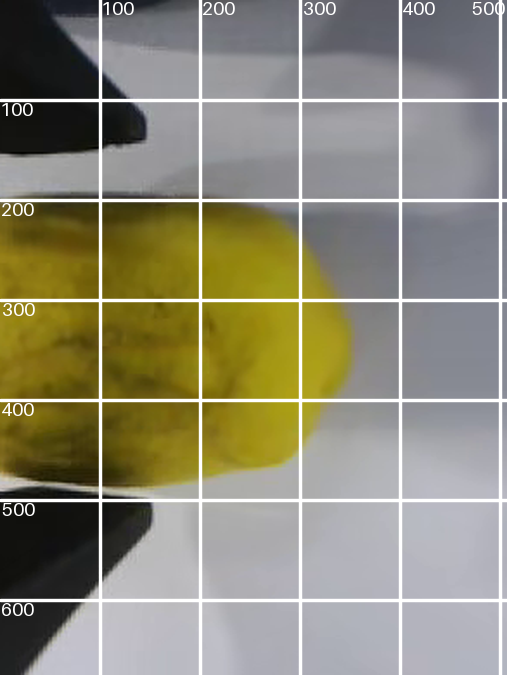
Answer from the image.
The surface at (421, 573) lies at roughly 5.7 inches from the camera.
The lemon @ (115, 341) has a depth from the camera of 4.3 inches.
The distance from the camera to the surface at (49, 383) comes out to 4.3 inches.
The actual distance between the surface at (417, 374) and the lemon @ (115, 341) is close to 2.5 inches.
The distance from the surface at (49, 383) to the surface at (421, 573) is 2.9 inches.
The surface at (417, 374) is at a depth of 5.9 inches.
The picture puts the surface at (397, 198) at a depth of 6.2 inches.
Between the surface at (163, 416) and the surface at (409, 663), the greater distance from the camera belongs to the surface at (409, 663).
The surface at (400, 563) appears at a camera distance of 5.8 inches.
